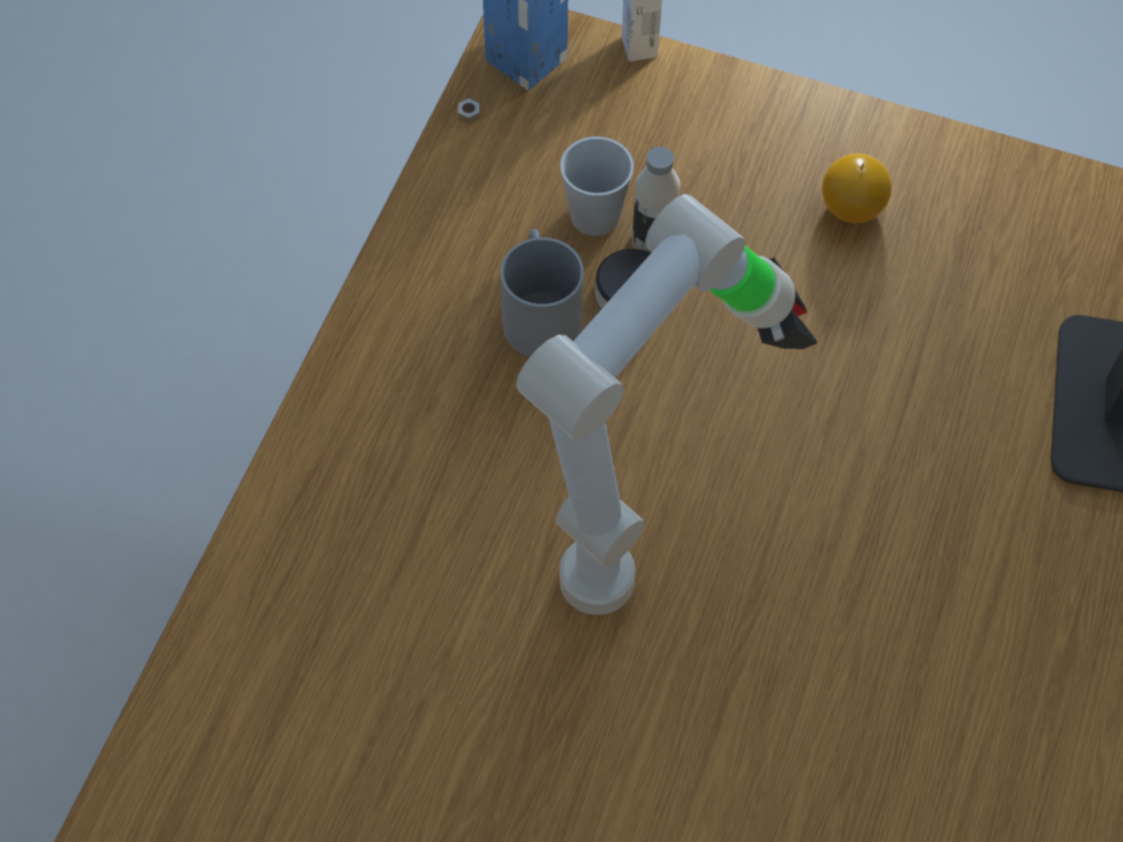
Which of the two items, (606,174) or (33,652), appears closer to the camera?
(606,174)

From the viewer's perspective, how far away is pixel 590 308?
6.715 ft

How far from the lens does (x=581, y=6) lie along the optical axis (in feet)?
10.182

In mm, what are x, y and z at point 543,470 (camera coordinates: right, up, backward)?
(-20, -54, -1943)

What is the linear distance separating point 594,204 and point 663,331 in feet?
0.544

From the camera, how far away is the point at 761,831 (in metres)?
1.747

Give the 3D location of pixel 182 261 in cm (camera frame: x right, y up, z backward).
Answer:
(-60.8, 25.6, -283.4)

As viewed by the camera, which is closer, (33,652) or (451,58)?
(33,652)

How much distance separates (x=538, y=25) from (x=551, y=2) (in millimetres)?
32

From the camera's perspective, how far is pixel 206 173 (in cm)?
292.0

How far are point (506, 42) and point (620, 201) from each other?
0.274 m

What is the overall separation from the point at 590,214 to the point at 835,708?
636mm

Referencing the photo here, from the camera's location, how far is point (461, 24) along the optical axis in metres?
3.081

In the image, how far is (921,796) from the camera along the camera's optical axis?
1.765 meters

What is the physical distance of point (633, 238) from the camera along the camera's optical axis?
6.808ft

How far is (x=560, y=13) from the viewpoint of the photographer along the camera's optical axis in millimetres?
2143

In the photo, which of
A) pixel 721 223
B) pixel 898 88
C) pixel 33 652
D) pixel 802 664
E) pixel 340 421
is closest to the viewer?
pixel 721 223

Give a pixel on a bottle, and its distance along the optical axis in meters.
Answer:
(653, 193), 1.976 meters

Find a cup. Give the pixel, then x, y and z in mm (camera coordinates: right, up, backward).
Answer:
(596, 175), at (42, 291, -2093)
